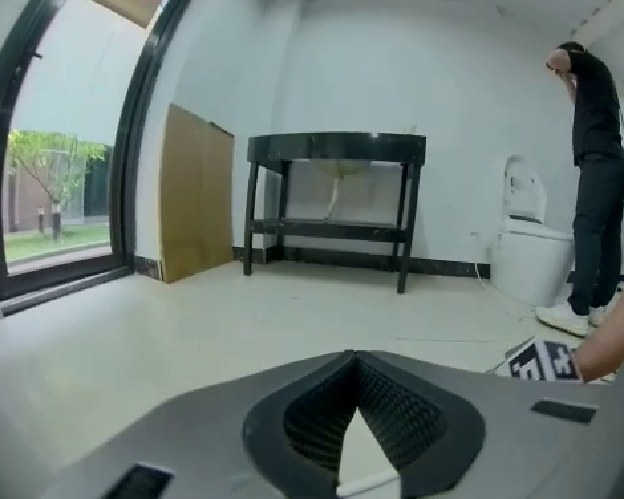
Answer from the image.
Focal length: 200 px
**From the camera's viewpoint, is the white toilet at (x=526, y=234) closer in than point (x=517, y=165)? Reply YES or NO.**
YES

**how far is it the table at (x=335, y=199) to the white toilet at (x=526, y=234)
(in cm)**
126 centimetres

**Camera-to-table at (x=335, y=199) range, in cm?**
135 centimetres

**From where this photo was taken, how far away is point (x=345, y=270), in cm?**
152 centimetres

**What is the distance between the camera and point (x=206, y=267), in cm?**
136 centimetres

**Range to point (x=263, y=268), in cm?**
147 centimetres

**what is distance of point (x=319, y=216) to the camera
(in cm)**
159 centimetres

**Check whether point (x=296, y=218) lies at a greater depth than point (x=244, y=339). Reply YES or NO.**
YES

